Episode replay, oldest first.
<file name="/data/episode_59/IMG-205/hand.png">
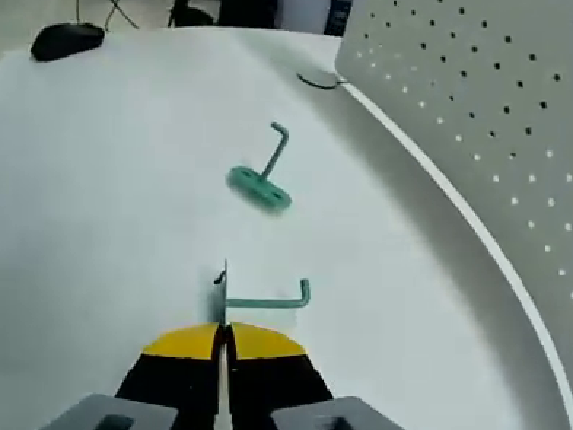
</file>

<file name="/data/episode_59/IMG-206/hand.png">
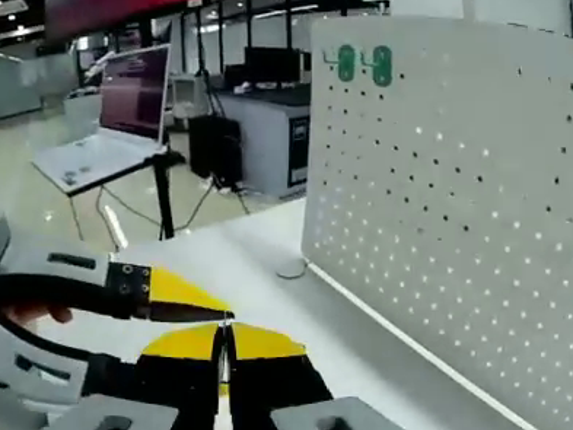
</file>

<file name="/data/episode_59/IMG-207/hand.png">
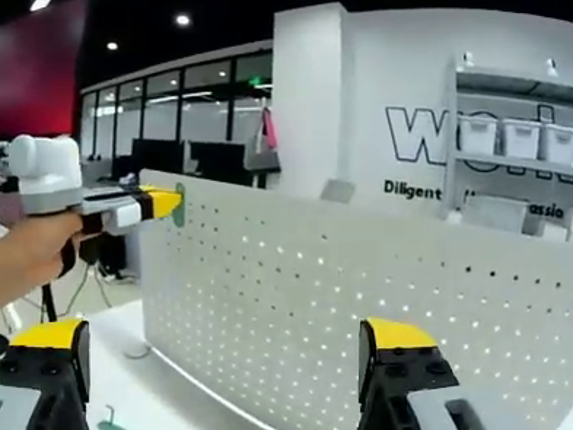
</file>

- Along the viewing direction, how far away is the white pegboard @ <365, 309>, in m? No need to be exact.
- about 0.31 meters
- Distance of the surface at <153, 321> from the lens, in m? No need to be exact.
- about 0.53 meters
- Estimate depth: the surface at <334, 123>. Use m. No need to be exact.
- about 2.51 meters
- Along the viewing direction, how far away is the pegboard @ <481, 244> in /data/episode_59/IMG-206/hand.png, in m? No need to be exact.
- about 0.26 meters
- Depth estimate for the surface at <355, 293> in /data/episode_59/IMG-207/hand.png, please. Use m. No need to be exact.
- about 0.31 meters
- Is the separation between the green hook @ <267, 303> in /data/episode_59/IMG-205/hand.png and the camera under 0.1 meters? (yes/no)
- no
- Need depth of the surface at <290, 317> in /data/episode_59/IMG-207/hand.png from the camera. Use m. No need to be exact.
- about 0.36 meters
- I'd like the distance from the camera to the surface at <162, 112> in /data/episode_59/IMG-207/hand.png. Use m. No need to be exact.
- about 4.58 meters
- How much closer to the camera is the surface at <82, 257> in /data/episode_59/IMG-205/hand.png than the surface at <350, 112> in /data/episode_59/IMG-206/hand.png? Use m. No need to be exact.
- 0.22 meters
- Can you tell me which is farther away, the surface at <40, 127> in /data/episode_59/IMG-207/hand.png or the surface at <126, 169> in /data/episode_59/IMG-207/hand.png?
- the surface at <126, 169> in /data/episode_59/IMG-207/hand.png
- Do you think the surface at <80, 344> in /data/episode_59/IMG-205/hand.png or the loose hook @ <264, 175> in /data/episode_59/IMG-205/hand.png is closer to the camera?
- the surface at <80, 344> in /data/episode_59/IMG-205/hand.png
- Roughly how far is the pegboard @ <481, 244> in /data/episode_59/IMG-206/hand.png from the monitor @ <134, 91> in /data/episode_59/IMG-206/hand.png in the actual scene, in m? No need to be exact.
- about 0.77 meters
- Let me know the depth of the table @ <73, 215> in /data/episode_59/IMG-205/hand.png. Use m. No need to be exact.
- about 0.15 meters
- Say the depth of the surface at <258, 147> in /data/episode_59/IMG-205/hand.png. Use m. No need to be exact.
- about 0.23 meters
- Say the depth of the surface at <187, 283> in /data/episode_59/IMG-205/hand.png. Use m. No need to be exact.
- about 0.15 meters
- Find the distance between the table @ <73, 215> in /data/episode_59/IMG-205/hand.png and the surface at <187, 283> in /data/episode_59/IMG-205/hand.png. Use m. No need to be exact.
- about 0.08 meters
